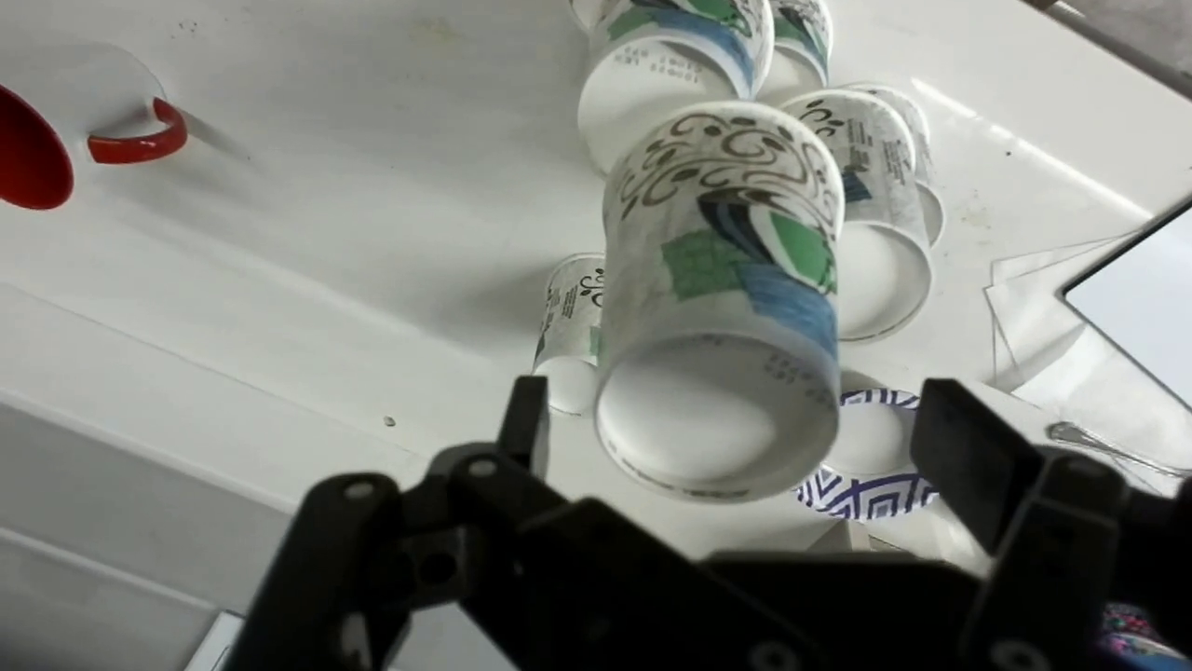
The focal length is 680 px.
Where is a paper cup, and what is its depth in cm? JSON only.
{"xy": [718, 411], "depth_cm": 19.5}
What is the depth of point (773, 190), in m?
0.21
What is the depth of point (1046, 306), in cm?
50.8
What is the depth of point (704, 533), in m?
0.73
